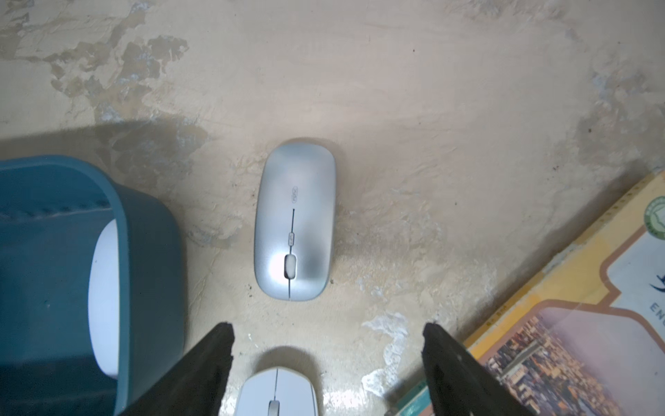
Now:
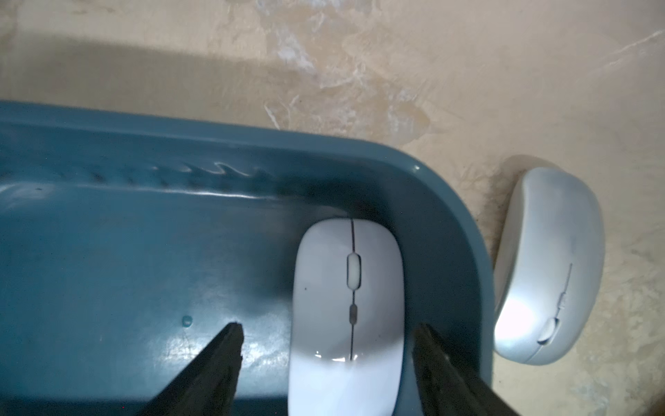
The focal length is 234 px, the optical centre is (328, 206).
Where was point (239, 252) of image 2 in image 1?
[78, 250]
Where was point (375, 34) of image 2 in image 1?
[163, 88]
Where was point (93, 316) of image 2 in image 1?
out of view
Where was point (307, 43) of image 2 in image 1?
[119, 107]
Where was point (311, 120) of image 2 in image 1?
[124, 153]
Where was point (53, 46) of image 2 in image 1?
out of view
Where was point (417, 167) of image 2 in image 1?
[72, 162]
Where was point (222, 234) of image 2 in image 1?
[66, 240]
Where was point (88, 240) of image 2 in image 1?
out of view
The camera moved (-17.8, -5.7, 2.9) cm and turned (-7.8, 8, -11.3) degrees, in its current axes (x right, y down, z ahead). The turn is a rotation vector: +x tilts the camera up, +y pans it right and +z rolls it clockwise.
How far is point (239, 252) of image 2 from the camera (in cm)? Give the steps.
In image 1: (78, 250)
Lens distortion: small
With the camera's turn undone = (78, 250) rotated by (7.8, -8, 11.3) degrees = (-5, 161)
Shift in x = -5 - 239 = -244 px
Pixels from centre = -5 - 328 = -333 px
Depth = (focal length * move right - pixels from centre * move ahead) / shift = (234 * (-17.8) - (-333) * 2.9) / (-244) = (-4165.2 - (-965.7)) / (-244) = -3199.5 / (-244) = 13.1 cm
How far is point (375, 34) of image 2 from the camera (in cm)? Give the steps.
In image 1: (163, 88)
Lens distortion: small, but non-square pixels can throw off triangulation
Depth: about 14.1 cm
